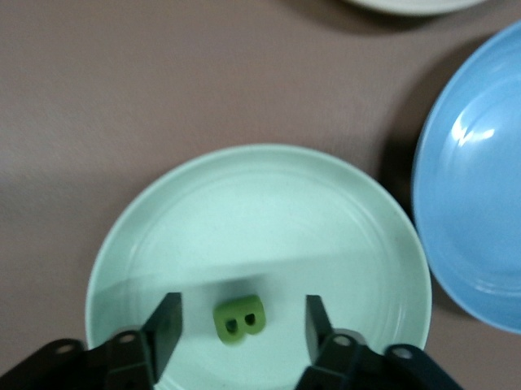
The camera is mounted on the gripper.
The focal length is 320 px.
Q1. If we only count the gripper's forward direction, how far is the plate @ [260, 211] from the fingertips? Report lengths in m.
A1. 0.024

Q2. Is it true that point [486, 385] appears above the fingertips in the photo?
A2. no

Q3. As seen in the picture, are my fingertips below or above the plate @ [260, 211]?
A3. below

